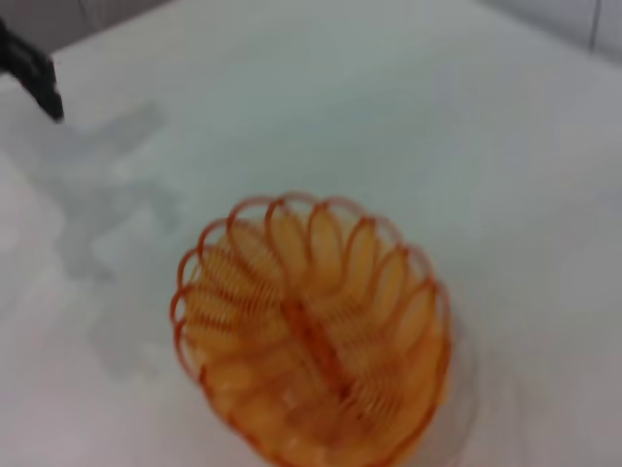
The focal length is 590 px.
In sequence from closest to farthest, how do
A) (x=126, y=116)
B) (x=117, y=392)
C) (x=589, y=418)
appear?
(x=589, y=418), (x=117, y=392), (x=126, y=116)

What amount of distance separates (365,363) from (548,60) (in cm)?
34.6

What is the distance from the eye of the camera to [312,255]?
1.253 ft

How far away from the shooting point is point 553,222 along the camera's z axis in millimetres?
401

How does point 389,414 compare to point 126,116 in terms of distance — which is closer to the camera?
point 389,414

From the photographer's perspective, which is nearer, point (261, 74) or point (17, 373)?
point (17, 373)

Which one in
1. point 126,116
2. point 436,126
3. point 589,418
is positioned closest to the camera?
point 589,418

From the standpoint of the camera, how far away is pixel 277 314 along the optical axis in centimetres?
35.8

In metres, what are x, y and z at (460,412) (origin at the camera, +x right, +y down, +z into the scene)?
(0.077, 0.095, 0.320)

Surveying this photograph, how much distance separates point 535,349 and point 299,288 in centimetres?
14.3

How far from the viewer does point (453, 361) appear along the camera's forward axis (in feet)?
1.117

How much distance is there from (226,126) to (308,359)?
0.274 meters

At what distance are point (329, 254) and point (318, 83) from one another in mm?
238

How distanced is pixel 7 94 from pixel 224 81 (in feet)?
0.819

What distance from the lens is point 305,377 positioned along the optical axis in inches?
12.94

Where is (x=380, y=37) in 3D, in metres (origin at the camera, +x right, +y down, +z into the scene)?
(0.063, -0.199, 0.597)

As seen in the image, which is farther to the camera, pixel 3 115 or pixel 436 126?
pixel 3 115

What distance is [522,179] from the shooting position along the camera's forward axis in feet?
1.418

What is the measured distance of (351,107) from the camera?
1.724ft

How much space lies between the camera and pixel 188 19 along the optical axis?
69.7 cm

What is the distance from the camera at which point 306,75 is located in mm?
573

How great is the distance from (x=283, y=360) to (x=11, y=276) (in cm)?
24.4

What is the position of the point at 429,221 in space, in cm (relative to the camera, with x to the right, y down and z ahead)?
(7.9, -1.0, 41.9)
